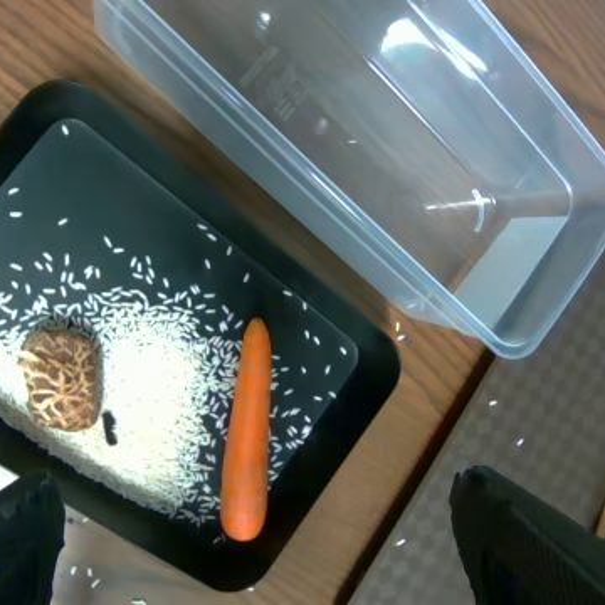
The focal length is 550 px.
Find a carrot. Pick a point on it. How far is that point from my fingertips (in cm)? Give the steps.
Where the fingertips would meet: pixel (253, 496), depth ≈ 9.5 cm
Carrot: pixel (246, 461), depth ≈ 34.0 cm
Ahead = object depth − fingertip depth = 34.0 − 9.5 = 24.5 cm
Right of the fingertips ≈ -0.7 cm
Down from the fingertips ≈ 6.5 cm
Distance = √(ahead² + right² + down²) = √(24.5² + (-0.7)² + 6.5²) = 25.4 cm
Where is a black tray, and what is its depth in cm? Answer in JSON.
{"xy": [227, 563], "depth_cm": 35.2}
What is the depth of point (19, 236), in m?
0.316
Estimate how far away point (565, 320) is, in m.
0.434
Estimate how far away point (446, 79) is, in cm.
33.8
